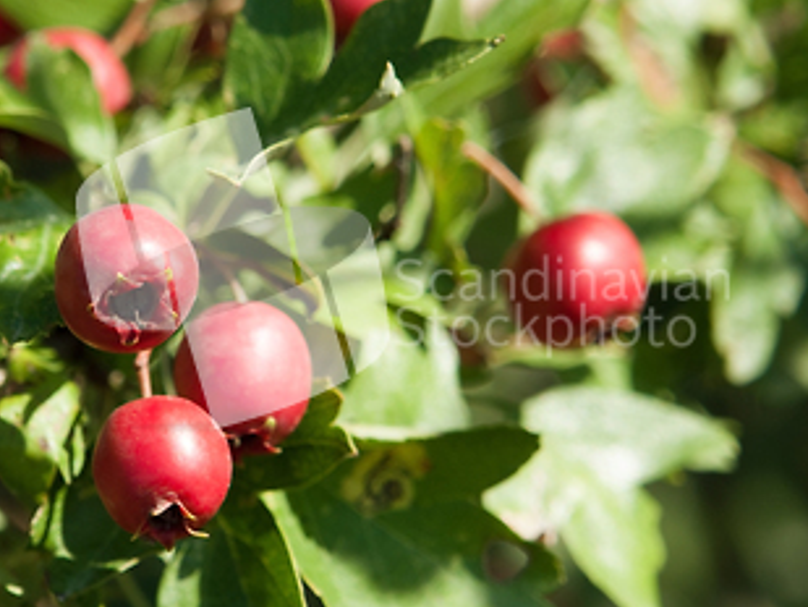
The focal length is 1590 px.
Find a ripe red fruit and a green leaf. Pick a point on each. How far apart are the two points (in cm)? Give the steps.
Ripe red fruit: at (160, 469), depth ≈ 10.8 cm
Green leaf: at (414, 558), depth ≈ 13.0 cm
Offset across the image ≈ 2.0 cm
Depth offset = 13.0 − 10.8 = 2.2 cm
Total distance = √(offset across the image² + depth offset²) = √(2.0² + 2.2²) = 3.0 cm
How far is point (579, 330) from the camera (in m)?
0.139
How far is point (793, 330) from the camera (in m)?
0.173
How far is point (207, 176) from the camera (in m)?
0.126
